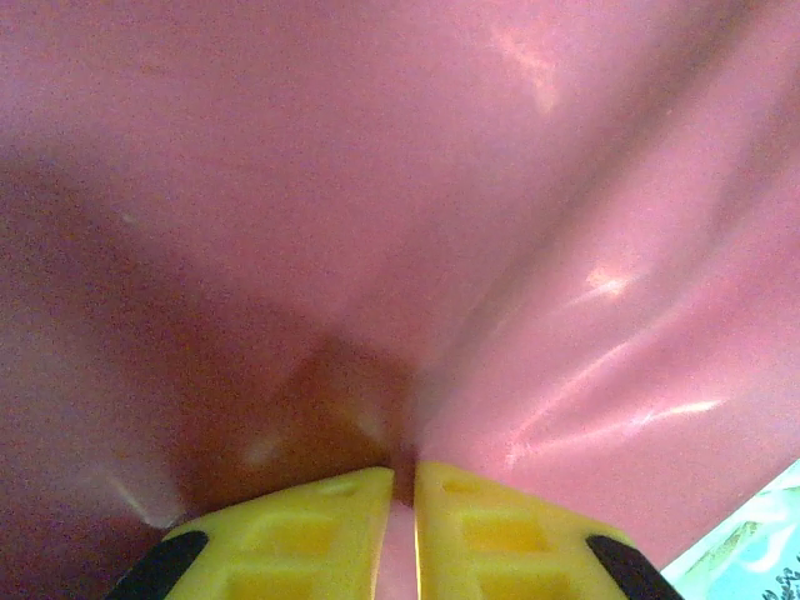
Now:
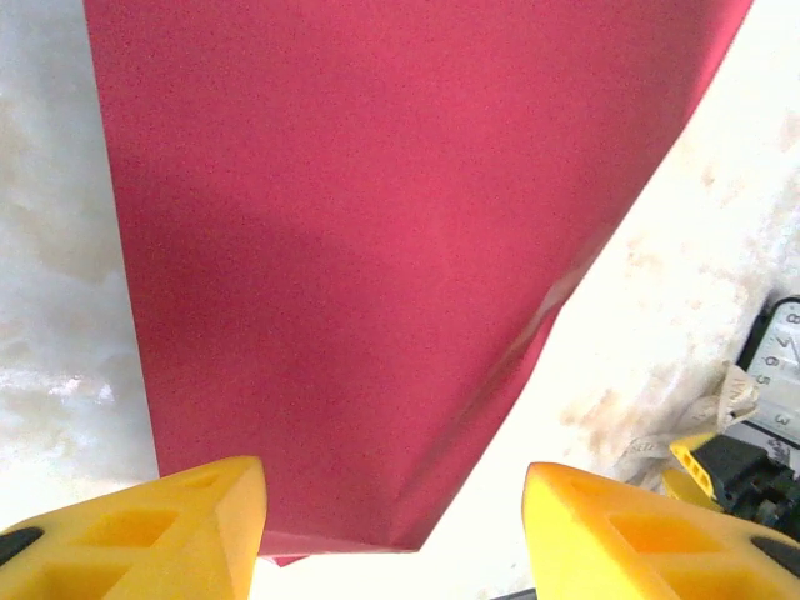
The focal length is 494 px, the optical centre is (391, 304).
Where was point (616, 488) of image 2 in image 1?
on the gripper
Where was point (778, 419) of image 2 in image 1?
out of view
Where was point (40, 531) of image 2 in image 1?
on the gripper
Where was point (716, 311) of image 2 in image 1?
out of view
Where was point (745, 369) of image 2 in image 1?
out of view
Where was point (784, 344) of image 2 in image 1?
out of view
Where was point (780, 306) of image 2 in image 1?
out of view
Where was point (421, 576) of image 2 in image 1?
out of view
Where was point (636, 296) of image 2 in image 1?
out of view
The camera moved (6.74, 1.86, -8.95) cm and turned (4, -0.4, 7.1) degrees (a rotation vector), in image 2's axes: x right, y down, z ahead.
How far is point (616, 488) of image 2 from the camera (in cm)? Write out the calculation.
In image 1: it moves with the camera, so can't triangulate
Depth by eye ≈ 7.9 cm
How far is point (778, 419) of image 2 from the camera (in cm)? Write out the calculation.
In image 1: out of view, so can't triangulate
Depth by eye ≈ 50.9 cm
